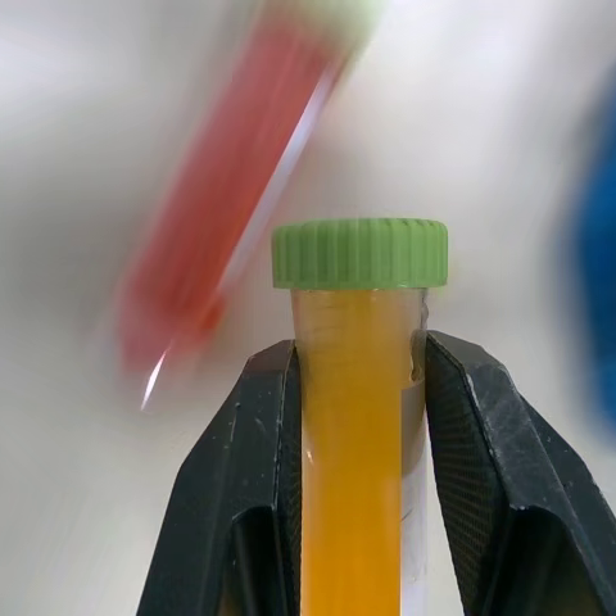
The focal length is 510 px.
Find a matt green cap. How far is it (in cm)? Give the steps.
Location: (358, 253)
Endpoints: (272, 254), (447, 254)
Span in the image = 447 - 272 = 175 px
Physical span ≈ 3.0 cm
Distance from the camera = focal length * physical span / span in the image = 510 * 3.0 / 175 = 8.7 cm
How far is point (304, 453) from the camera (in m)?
0.10
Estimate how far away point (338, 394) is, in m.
0.09
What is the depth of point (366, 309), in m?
0.08
